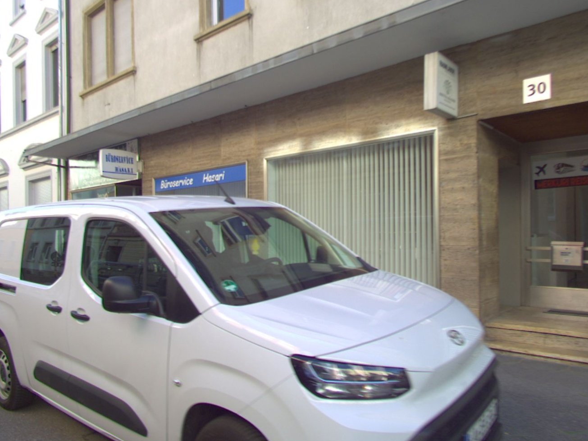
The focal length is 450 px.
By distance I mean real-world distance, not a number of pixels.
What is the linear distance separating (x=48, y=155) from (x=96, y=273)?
325 inches

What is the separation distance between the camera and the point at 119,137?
989cm

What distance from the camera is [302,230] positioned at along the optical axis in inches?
130

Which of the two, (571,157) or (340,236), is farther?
(571,157)

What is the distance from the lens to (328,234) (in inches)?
136

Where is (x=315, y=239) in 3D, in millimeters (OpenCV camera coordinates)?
(154, 139, 3272)

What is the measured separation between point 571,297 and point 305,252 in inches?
198

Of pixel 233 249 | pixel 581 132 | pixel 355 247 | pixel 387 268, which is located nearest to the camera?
pixel 233 249

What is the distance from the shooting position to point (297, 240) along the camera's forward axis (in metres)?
3.04

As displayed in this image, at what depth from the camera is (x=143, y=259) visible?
139 inches

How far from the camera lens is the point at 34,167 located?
46.0ft

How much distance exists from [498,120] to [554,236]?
10.1ft

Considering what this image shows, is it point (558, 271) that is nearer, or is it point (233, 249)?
point (233, 249)

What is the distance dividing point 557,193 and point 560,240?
181cm

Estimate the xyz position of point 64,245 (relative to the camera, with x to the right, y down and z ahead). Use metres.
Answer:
(-1.62, 0.17, 3.13)

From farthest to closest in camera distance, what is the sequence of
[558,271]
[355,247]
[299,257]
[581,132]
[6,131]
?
[6,131]
[558,271]
[581,132]
[355,247]
[299,257]

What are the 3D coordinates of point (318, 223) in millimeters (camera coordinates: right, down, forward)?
(190, 23, 3537)

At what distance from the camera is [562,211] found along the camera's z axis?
6.28 metres

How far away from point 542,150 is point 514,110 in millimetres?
1745

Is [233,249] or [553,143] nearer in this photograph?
[233,249]

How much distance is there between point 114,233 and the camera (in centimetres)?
304

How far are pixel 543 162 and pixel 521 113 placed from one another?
1.67 meters

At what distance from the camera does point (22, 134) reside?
48.8 feet
